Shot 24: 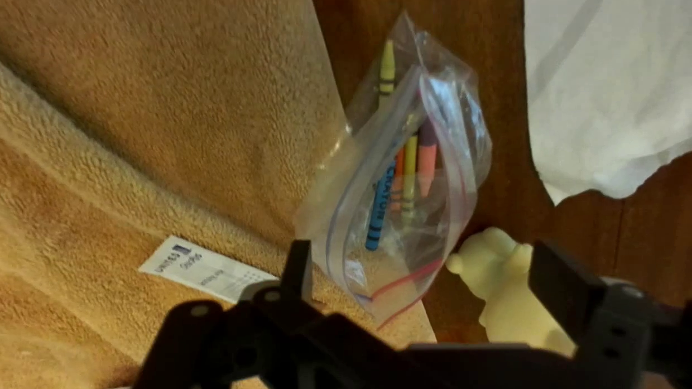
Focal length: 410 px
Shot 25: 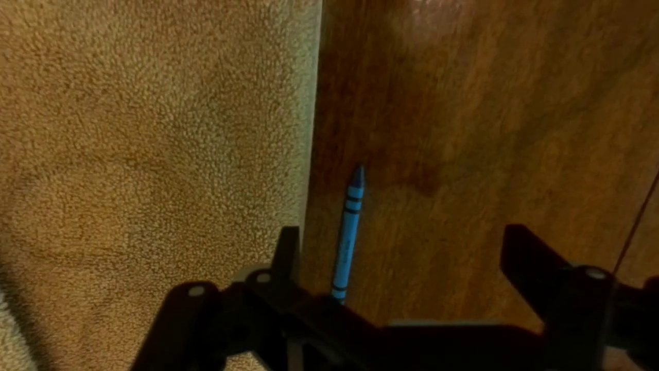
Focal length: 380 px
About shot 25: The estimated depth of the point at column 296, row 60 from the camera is 6.9 in.
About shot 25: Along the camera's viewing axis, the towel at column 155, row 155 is 7.2 in out.
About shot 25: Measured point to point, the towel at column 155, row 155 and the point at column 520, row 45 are 7.2 in apart.
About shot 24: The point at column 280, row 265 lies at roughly 10.1 in from the camera.
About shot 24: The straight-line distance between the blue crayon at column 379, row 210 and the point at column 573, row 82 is 5.3 in.
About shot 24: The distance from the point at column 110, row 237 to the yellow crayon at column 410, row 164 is 7.4 in.
